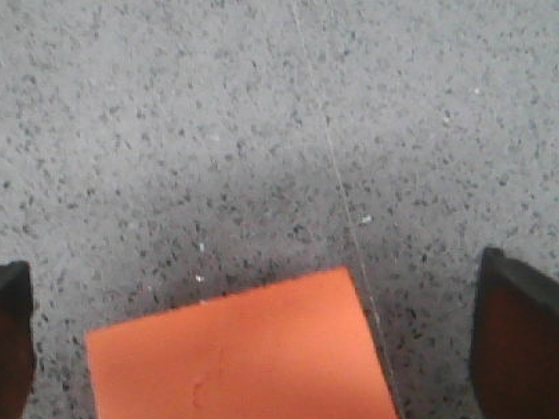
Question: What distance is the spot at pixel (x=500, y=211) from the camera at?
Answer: about 22.9 cm

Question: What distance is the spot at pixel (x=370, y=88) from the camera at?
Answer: about 23.9 cm

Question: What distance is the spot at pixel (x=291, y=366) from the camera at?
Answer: about 14.0 cm

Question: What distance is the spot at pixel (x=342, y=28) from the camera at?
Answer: about 24.7 cm

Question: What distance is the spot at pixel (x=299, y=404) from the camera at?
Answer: about 13.7 cm

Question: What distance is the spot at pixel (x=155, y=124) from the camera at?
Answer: about 22.2 cm

